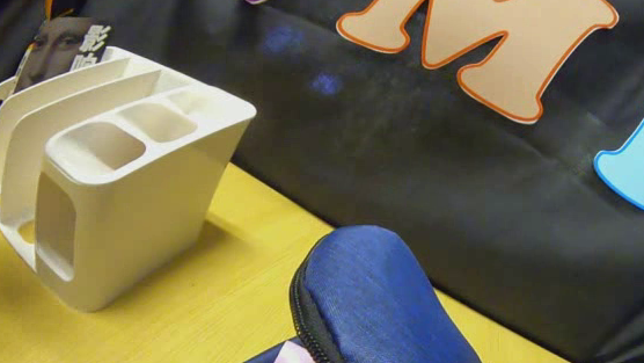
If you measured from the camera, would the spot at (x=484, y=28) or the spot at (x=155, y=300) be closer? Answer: spot at (x=155, y=300)
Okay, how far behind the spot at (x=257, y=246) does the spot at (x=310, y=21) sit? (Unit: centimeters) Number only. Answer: 12.5
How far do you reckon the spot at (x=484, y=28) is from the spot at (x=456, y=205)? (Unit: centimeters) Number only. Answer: 32.6
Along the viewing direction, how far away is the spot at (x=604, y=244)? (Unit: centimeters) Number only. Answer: 46.4
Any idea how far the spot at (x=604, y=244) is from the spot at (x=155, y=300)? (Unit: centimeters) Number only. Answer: 63.6
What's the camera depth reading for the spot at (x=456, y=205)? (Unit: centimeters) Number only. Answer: 55.3
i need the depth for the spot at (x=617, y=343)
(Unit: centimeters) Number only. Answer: 45.8
